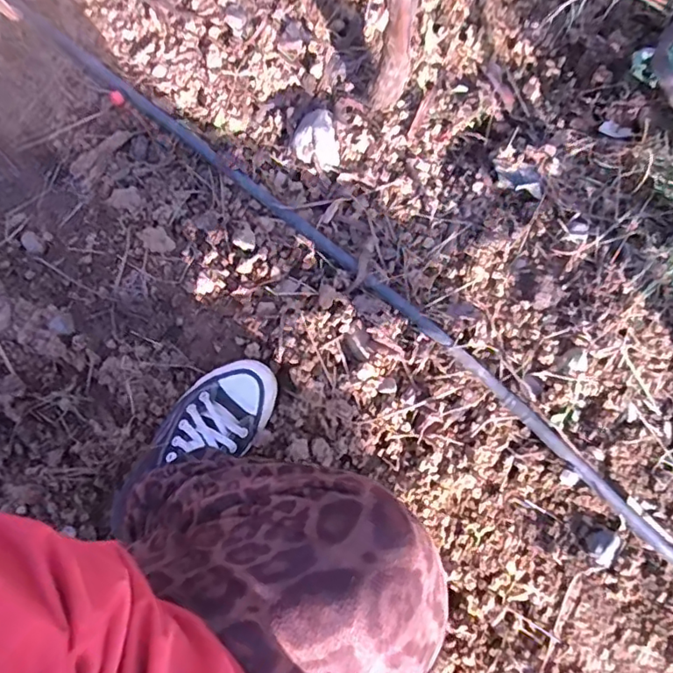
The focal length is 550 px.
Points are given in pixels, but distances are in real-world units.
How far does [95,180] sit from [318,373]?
361 millimetres

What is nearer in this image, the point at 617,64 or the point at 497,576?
the point at 497,576

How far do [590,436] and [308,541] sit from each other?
465 millimetres

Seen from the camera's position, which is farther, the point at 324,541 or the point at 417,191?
the point at 417,191

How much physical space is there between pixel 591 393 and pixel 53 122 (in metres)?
0.721

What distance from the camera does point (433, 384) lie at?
2.067 ft

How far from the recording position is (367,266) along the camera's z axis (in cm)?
63.9

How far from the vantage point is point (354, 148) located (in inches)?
27.28

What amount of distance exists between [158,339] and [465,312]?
1.172 ft

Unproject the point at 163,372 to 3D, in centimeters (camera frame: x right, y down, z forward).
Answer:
(-20.0, 4.2, 63.8)

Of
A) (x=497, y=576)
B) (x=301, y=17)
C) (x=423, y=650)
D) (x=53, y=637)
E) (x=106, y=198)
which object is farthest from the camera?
(x=301, y=17)

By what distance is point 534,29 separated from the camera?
0.732 meters

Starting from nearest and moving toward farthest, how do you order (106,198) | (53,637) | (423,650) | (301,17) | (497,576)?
1. (53,637)
2. (423,650)
3. (497,576)
4. (106,198)
5. (301,17)

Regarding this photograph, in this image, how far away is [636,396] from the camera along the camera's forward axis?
0.634m

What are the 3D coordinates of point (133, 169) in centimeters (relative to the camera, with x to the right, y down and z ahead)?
(-24.8, -20.4, 67.4)

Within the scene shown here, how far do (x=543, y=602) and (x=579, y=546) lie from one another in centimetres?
7.1

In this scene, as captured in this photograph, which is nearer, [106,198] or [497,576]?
[497,576]

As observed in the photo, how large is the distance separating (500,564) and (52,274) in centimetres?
60.1

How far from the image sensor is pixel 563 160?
69.9cm

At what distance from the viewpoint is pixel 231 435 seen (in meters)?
0.596

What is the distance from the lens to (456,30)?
0.728 m

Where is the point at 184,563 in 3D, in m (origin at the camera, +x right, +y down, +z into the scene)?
(-0.079, 0.118, 0.287)

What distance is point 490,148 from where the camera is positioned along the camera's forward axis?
0.709m
